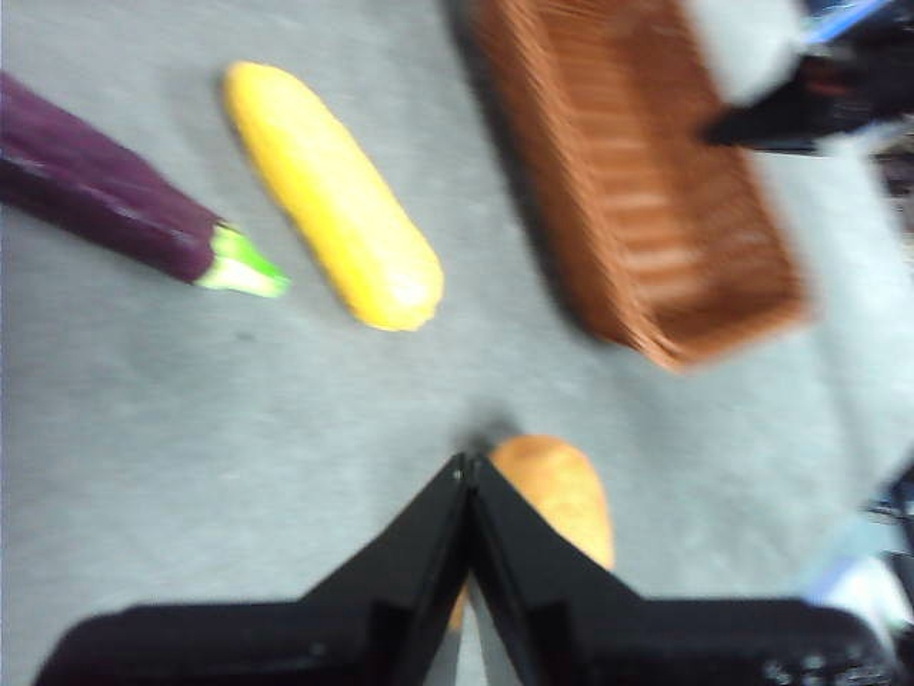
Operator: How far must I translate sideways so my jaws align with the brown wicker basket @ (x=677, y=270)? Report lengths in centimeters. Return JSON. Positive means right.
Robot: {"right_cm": 15.5}
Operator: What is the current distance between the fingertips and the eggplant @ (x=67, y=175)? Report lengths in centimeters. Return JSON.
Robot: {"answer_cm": 18.6}
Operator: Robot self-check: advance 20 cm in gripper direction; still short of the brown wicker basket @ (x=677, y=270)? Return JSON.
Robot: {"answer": true}
